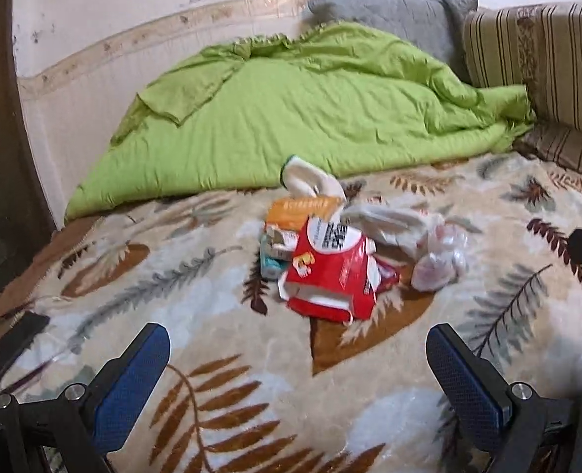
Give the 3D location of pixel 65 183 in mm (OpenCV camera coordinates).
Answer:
(-886, -209, 936)

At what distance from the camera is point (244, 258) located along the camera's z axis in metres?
0.360

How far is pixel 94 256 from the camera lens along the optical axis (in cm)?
43.1

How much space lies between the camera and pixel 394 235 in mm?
331

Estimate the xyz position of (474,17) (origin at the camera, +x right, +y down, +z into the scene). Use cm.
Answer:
(58.9, -71.8, 65.6)

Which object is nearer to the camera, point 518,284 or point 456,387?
point 456,387

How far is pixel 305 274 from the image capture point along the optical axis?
269 mm

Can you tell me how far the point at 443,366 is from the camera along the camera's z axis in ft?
0.294

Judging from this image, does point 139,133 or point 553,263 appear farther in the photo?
point 139,133

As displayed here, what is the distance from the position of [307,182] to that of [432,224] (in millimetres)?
180

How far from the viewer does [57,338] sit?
0.847 ft

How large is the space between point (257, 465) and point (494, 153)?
85.7cm

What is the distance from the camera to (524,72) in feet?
1.947

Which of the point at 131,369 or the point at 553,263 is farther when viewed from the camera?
the point at 553,263

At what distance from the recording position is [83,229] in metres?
0.565

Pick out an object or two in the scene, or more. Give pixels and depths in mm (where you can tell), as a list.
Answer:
- orange carton (300,210)
- leaf-patterned blanket (251,402): 187 mm
- red-and-white packet (330,273): 258 mm
- grey pillow (389,13): 776 mm
- green quilt (310,107): 692 mm

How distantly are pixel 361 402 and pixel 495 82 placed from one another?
3.307 ft

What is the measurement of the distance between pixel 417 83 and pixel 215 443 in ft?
3.103
